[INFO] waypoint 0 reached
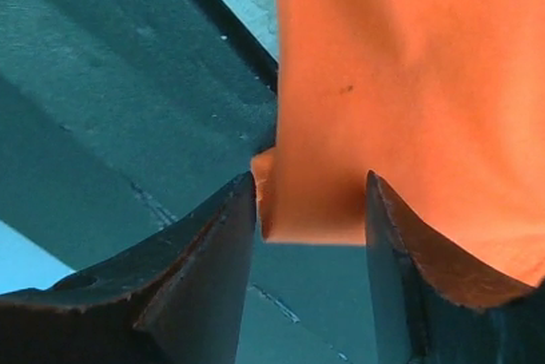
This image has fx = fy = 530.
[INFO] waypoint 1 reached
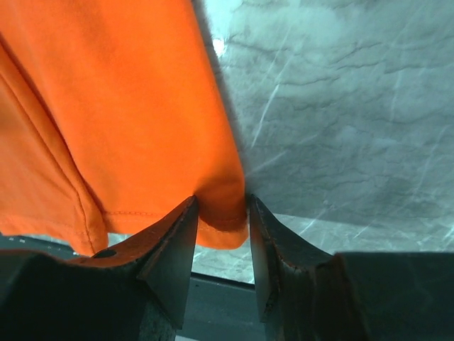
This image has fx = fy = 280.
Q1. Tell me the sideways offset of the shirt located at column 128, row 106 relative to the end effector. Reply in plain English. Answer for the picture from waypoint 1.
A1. Seen from the wrist camera, the shirt located at column 128, row 106 is offset from the fingertips by 4 centimeters left.

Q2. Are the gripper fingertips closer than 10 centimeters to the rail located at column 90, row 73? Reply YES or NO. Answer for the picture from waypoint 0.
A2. YES.

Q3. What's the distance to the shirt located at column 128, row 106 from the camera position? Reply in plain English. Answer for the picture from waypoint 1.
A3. In camera coordinates, the shirt located at column 128, row 106 has a depth of 12 centimeters.

